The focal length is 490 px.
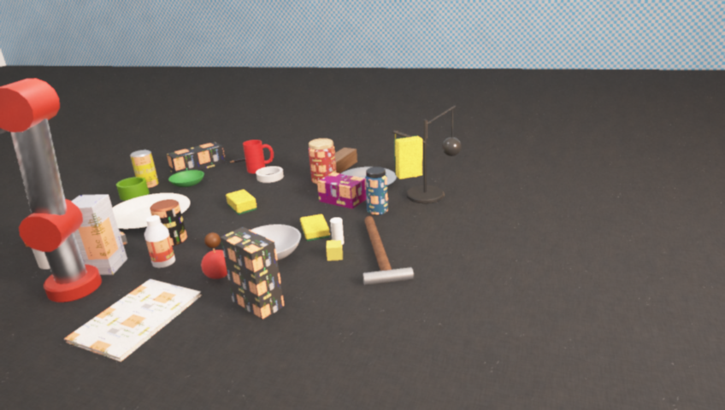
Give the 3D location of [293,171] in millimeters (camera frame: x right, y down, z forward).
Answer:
(-251, -123, 1772)

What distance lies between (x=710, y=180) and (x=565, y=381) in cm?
108.6

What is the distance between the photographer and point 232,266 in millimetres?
1000

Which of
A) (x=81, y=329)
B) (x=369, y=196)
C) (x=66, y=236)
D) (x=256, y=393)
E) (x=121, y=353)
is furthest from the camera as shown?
(x=369, y=196)

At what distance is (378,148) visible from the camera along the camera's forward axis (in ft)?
6.44

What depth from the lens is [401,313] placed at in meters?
0.99

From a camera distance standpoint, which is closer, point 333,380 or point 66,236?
point 333,380

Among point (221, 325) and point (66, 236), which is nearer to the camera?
point (221, 325)

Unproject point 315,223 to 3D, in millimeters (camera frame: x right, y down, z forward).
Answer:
(-127, 50, 1321)

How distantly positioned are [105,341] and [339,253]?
0.53m

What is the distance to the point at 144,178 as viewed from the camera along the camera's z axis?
5.384 ft

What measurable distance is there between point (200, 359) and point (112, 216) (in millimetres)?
497

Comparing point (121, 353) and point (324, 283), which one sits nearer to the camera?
point (121, 353)

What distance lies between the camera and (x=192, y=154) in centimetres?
179.9

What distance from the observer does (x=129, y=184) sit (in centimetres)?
165.6

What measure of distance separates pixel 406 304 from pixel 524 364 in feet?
0.87

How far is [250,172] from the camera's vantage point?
1.77 m

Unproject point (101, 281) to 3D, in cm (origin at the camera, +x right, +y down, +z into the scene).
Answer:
(-61.7, 18.1, 114.8)

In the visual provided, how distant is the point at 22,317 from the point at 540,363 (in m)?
1.06

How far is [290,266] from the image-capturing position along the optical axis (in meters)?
1.17

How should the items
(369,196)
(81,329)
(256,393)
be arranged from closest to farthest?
(256,393), (81,329), (369,196)

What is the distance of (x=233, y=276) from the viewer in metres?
1.01

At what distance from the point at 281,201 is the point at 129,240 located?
44.6 cm
